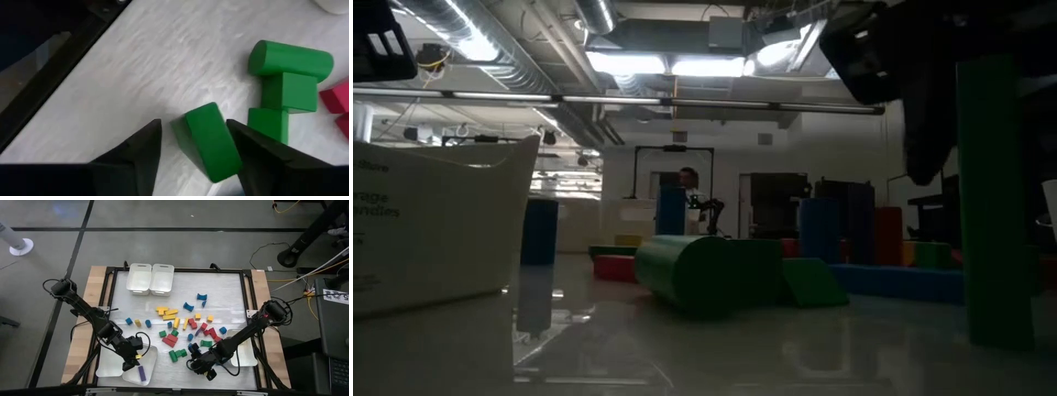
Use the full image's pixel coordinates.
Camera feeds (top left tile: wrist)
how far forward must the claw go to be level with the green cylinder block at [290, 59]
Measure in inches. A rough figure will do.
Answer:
2in
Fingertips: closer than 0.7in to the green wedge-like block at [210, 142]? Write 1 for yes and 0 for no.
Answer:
0
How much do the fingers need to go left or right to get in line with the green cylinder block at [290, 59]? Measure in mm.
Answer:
right: 87mm
